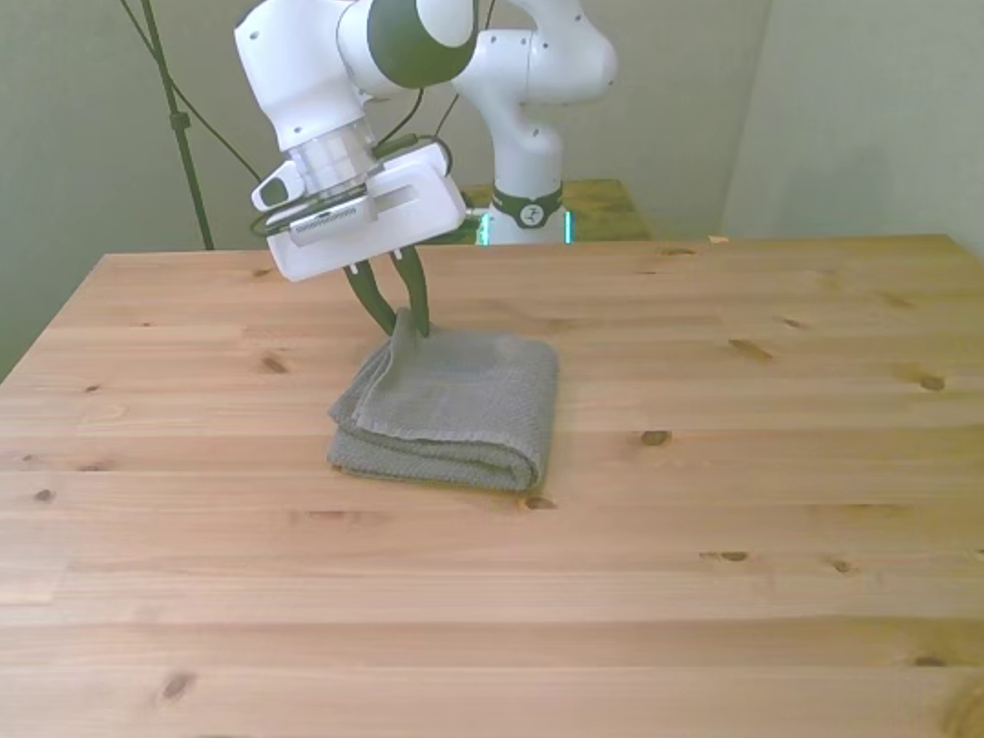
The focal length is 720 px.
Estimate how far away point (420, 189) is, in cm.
66.5
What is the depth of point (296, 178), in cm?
66.7
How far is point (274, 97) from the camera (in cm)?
63.7
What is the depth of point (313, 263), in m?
0.725
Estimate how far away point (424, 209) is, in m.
0.672
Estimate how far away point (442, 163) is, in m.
0.665
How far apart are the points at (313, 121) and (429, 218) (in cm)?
13.7
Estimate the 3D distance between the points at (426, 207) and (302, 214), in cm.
12.5
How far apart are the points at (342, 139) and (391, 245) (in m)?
0.118
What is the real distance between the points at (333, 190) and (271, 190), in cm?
6.2
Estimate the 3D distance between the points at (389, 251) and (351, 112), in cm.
13.7
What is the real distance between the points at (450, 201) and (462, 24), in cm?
15.3
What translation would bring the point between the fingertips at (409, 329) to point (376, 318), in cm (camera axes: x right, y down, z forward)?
-3.4, -1.2, -0.9
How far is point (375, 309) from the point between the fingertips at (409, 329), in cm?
4.3
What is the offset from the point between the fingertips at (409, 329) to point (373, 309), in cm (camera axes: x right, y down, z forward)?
-3.7, -2.1, -1.2
